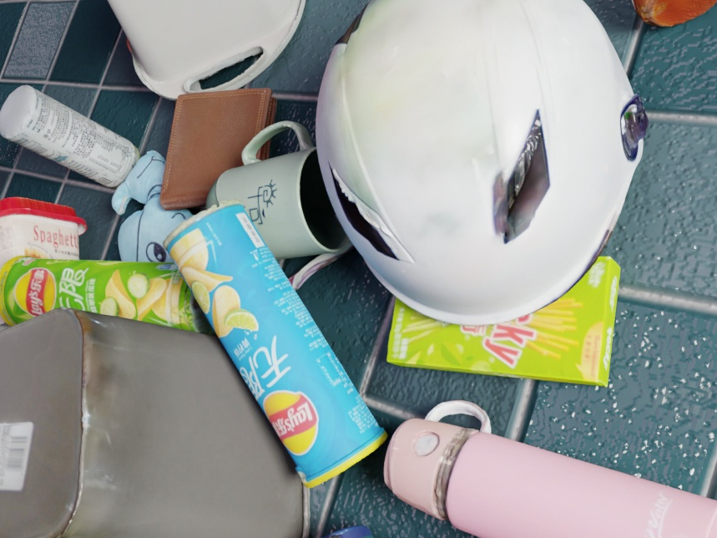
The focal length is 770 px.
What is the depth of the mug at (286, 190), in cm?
63.6
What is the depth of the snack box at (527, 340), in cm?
54.4
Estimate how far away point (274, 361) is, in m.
0.536
